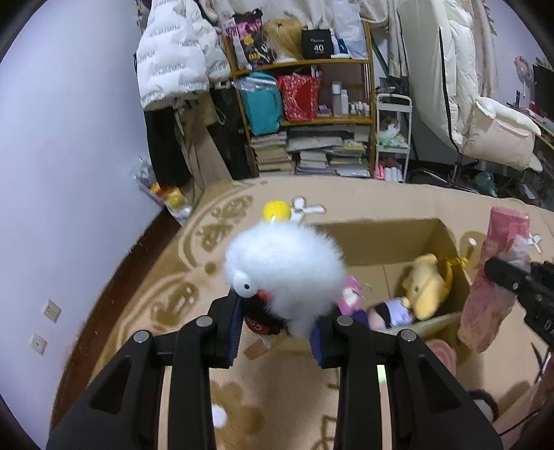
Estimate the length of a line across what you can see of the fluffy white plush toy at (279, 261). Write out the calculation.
True size ≈ 5.3 cm
Endpoints: (240, 233), (335, 303)
Size in the image = sqrt((335 - 240)^2 + (303 - 233)^2) = 118 px
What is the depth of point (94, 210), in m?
0.792
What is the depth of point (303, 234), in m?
0.094
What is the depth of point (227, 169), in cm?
115.7
